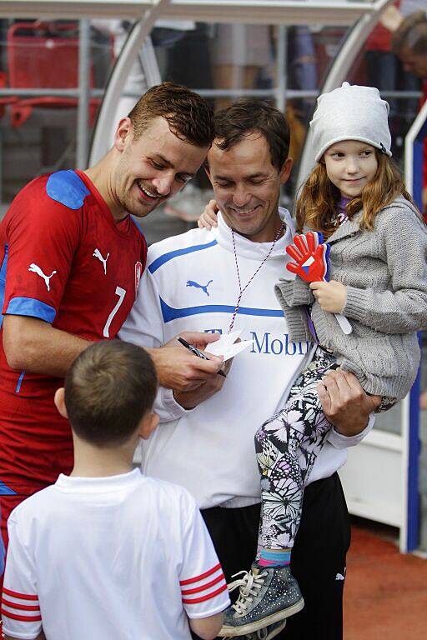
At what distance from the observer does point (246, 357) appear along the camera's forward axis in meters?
5.72

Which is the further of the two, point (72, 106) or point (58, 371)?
point (72, 106)

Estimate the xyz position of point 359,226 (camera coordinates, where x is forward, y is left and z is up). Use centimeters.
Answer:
(577, -43, 28)

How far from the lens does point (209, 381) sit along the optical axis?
17.8 feet

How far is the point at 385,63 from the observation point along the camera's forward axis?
13.2 m

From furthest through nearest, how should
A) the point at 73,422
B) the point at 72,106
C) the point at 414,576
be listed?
the point at 72,106 → the point at 414,576 → the point at 73,422

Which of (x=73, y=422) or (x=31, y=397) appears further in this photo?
(x=31, y=397)

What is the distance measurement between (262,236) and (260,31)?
25.1 feet

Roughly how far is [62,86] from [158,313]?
7527mm

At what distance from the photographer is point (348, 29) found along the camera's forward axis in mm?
13187

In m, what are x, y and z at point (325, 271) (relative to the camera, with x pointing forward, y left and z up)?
(5.71, -0.33, 0.14)

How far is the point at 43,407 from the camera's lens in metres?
5.14

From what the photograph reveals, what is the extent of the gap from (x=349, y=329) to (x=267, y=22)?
6.82 metres

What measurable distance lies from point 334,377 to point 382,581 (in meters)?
5.51

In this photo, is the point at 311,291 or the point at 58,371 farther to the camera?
the point at 311,291

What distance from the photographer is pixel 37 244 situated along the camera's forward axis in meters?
4.90

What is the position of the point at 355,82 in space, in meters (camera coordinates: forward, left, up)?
(13.47, -0.97, 1.62)

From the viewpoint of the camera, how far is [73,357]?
193 inches

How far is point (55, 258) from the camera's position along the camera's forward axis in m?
4.93

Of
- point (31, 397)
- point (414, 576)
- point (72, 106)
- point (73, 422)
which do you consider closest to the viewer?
point (73, 422)

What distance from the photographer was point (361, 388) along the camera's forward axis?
18.4ft

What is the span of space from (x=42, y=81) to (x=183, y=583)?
29.8ft

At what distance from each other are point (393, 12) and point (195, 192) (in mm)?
1872
